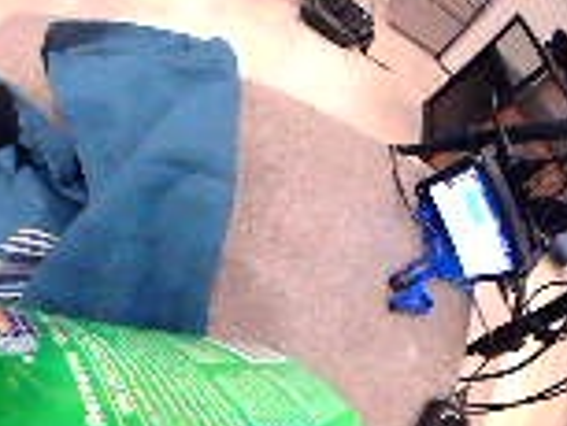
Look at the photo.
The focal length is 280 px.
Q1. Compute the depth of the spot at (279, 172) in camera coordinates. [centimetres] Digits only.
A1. 28.2

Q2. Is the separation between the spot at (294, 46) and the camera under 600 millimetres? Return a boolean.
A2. false

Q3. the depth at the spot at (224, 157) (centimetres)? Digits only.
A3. 18.9

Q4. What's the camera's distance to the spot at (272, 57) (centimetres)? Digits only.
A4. 111.7

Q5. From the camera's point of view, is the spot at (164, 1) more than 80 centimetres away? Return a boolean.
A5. true

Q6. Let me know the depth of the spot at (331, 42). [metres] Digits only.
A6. 1.281

